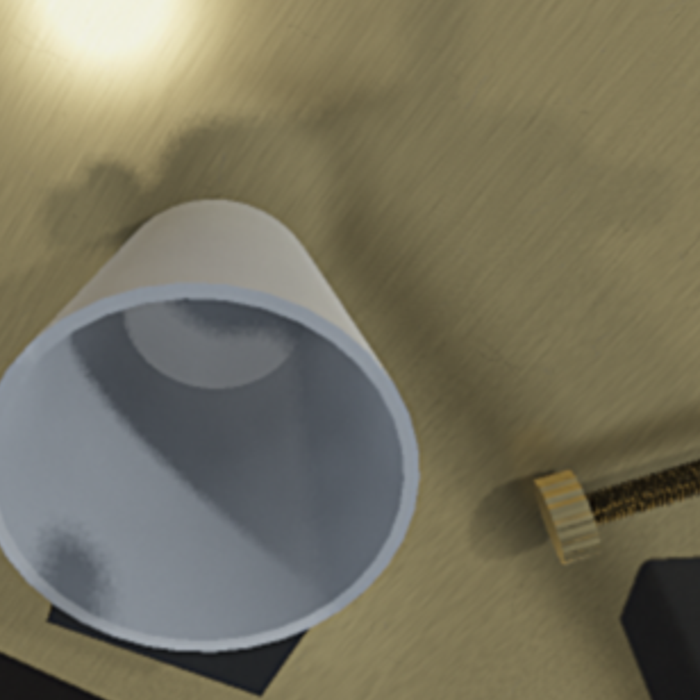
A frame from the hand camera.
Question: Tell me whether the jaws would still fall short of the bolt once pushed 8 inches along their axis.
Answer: nope

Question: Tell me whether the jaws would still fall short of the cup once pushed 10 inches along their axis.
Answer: nope

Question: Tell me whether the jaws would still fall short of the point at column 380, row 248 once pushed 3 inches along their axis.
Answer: yep

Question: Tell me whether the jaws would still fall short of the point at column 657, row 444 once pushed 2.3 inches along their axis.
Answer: yep

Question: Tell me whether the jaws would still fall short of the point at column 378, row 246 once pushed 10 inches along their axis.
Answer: nope

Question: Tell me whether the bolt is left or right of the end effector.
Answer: right

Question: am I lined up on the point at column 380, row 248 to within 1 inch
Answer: nope

